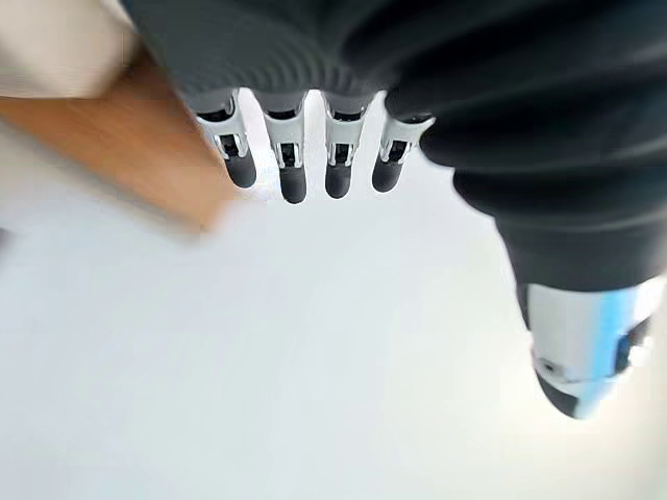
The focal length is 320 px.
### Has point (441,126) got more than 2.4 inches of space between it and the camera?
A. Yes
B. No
A

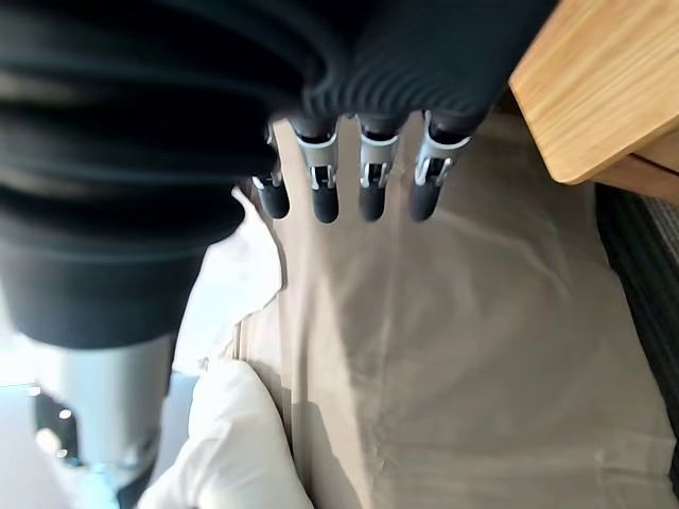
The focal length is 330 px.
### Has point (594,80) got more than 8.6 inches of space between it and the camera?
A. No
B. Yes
B

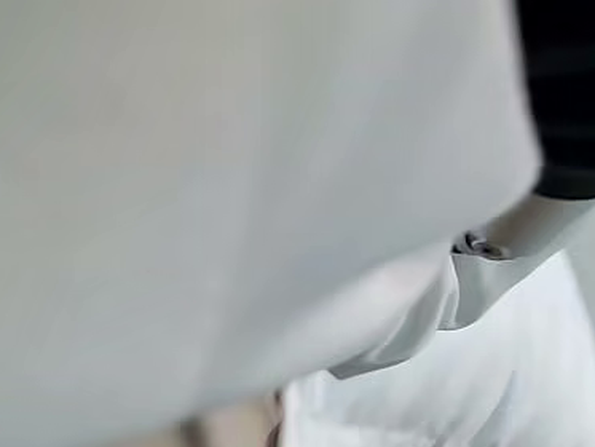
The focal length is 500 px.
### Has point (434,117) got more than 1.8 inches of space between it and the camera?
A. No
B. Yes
B

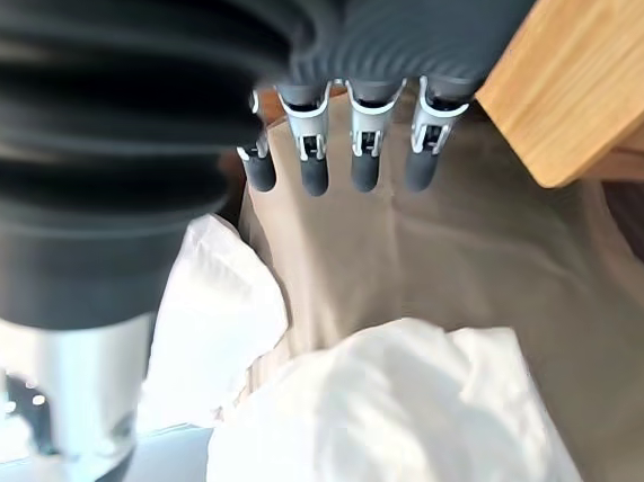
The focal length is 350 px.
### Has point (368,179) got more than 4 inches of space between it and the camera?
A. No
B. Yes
B

